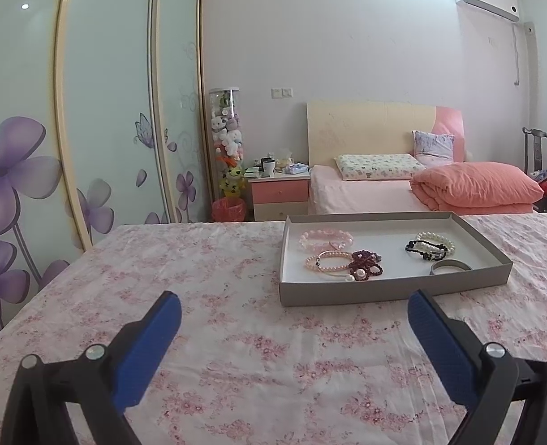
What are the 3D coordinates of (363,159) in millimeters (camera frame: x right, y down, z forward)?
(694, -483, 2006)

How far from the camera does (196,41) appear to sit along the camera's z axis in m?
1.910

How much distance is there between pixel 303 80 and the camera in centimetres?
209.5

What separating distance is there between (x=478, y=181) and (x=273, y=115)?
66.73 inches

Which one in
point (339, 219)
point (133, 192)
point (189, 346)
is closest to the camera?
point (189, 346)

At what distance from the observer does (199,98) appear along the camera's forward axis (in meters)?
2.114

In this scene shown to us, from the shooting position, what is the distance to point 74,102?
771 mm

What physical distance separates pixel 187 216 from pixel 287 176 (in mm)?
809

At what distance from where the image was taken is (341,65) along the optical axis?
6.605 ft

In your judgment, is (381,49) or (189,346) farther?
(381,49)

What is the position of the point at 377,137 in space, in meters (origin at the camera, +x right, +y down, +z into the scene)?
(0.880, -0.720, 2.145)

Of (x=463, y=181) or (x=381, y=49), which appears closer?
(x=463, y=181)

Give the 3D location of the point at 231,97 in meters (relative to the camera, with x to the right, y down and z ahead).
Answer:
(-0.349, -0.992, 2.018)

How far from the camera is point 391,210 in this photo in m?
1.350

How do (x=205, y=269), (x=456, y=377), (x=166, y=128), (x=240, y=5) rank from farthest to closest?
(x=240, y=5) → (x=166, y=128) → (x=205, y=269) → (x=456, y=377)

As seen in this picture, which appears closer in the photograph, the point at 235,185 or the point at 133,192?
the point at 133,192

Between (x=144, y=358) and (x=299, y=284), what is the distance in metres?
0.239

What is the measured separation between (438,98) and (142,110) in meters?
2.415

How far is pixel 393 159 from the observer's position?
6.540 ft

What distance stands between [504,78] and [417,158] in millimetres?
1577

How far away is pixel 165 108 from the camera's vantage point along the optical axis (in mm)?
1541

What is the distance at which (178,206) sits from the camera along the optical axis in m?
1.766

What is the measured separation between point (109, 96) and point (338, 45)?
6.088 feet
